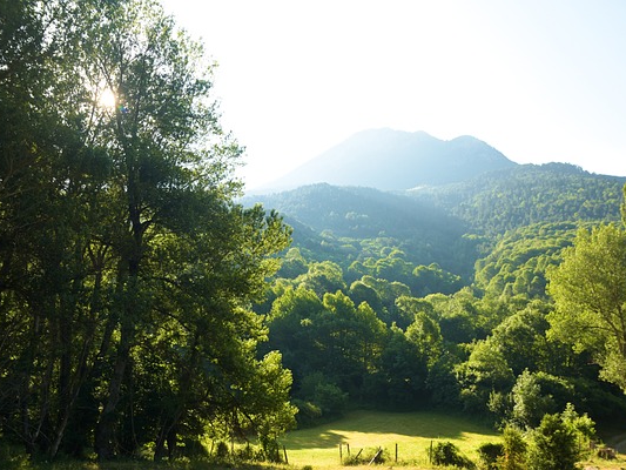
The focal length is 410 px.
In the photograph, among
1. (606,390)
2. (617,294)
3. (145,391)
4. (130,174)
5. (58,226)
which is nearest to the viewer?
(58,226)

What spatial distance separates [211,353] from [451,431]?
39423 mm

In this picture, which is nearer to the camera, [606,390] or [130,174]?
[130,174]

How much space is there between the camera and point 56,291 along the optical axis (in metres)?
12.0

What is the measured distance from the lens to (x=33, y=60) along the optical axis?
489 inches

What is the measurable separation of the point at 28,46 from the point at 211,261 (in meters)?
8.83

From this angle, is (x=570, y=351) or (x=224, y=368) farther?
(x=570, y=351)

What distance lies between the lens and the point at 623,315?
1129 inches

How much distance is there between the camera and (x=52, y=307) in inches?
467

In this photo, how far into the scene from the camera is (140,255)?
15663mm

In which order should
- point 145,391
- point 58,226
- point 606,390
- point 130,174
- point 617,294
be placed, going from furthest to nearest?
point 606,390 → point 617,294 → point 145,391 → point 130,174 → point 58,226

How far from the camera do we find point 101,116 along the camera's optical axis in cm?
1543

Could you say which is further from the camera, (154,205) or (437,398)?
(437,398)

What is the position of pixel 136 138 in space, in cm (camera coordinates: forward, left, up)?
(1512, 641, 352)

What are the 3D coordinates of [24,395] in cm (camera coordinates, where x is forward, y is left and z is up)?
(1291, 894, -497)

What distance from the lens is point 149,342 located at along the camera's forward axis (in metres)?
16.9

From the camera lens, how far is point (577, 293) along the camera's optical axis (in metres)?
29.8

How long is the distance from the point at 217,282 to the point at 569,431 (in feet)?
47.5

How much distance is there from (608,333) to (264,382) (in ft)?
86.5

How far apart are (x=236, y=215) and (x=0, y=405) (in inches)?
378

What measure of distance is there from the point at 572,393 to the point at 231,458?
42.2 meters

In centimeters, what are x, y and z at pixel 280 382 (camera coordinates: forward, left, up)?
(1828, 145, -654)

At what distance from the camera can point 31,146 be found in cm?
1217
